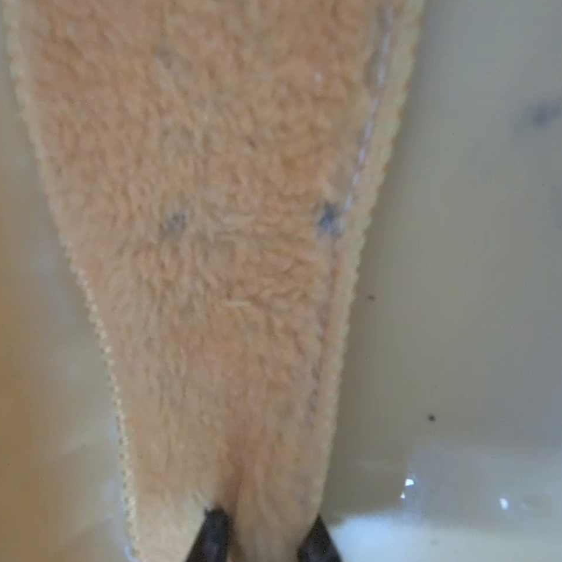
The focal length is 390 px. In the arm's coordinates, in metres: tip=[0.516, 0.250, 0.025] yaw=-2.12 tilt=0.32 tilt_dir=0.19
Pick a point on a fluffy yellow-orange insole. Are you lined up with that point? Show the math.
Fluffy yellow-orange insole: pixel (211, 73)
Where the gripper would land: (260, 526)
Gap right in the image: about -0.008 m
Gap up in the image: about 0.091 m
Image right, in the arm's axes = (cos(yaw), sin(yaw)) = (cos(-2.12), sin(-2.12)) = (-0.522, -0.853)
Image up, in the arm's axes = (-sin(yaw), cos(yaw)) = (0.853, -0.522)
Move = gap right * image right + gap up * image up = -0.008 * (-0.522, -0.853) + 0.091 * (0.853, -0.522) = (0.082, -0.041) m
Target = tip + move = (0.516, 0.250) + (0.082, -0.041) = (0.598, 0.209) m
Distance to move = sqrt(0.082^2 + (-0.041)^2) = 0.092 m
Lined up (within 0.02 m)? 0.092 >= 0.02, so no
